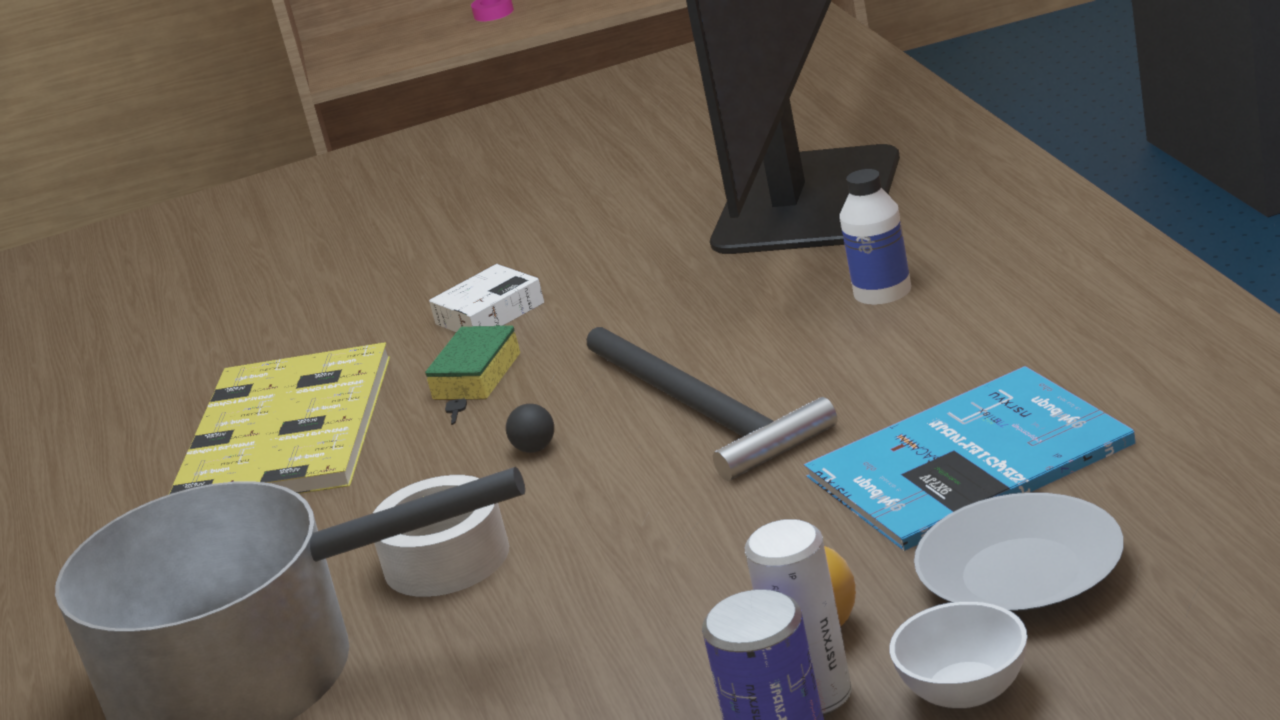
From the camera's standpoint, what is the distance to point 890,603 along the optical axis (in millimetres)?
1674

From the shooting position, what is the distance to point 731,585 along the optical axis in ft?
5.70

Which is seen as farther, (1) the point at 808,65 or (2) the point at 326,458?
(1) the point at 808,65

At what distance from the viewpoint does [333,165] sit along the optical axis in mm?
2698

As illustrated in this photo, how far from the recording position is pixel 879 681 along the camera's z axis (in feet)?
5.23

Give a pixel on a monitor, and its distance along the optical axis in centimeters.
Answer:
(758, 114), 213.4 centimeters

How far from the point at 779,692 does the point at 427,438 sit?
0.66 meters

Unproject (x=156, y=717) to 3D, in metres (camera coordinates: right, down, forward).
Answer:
(-0.356, 0.263, 1.674)

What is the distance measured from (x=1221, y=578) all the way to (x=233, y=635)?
2.330 ft

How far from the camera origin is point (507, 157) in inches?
102.64

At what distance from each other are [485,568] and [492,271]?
521 millimetres

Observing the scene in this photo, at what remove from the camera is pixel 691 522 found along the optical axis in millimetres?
1829

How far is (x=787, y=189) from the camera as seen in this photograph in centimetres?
229.8

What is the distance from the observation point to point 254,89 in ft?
13.62

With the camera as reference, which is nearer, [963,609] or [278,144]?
[963,609]

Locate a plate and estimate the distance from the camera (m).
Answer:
(1019,551), 1.692 m

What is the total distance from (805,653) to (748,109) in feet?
2.46

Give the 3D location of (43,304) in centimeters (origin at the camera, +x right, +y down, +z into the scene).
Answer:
(-65.7, -6.1, 250.3)

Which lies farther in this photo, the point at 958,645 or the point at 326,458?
the point at 326,458
